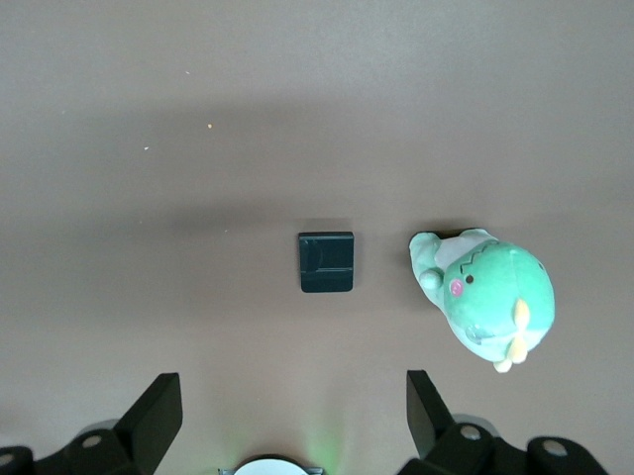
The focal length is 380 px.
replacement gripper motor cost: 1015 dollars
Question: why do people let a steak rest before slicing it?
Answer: resting helps the meat hold on to its juices when it's cut.

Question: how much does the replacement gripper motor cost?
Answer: it costs 1015 dollars.

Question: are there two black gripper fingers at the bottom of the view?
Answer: yes, there are

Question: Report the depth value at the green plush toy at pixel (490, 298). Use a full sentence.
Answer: The camera's distance to the green plush toy at pixel (490, 298) comes out to 0.348 m.

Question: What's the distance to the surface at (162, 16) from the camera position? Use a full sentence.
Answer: In camera coordinates, the surface at (162, 16) has a depth of 0.402 m.

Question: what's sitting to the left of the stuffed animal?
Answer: a small dark boxy object

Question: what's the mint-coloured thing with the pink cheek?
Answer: a plush toy

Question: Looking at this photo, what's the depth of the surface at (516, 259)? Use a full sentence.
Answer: The range from the camera to the surface at (516, 259) is 0.347 m.

